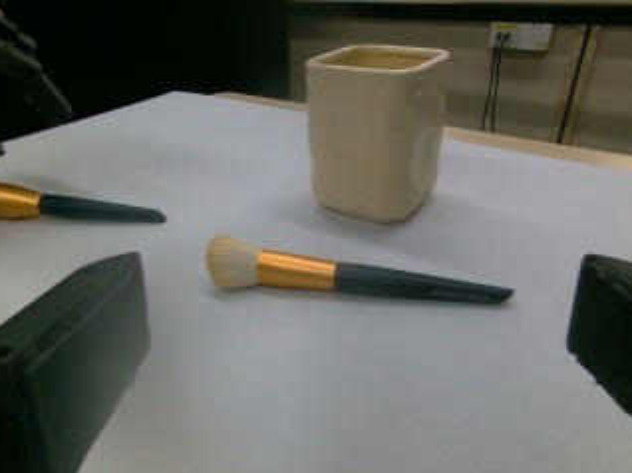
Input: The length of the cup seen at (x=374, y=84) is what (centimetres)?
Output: 13.5 centimetres
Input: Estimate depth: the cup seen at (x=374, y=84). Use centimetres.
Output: 26.0 centimetres
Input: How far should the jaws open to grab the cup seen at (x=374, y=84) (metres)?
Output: 0.093 metres
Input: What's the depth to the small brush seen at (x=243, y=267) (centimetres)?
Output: 25.0 centimetres
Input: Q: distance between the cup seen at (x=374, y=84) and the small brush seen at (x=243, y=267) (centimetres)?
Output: 13.4 centimetres
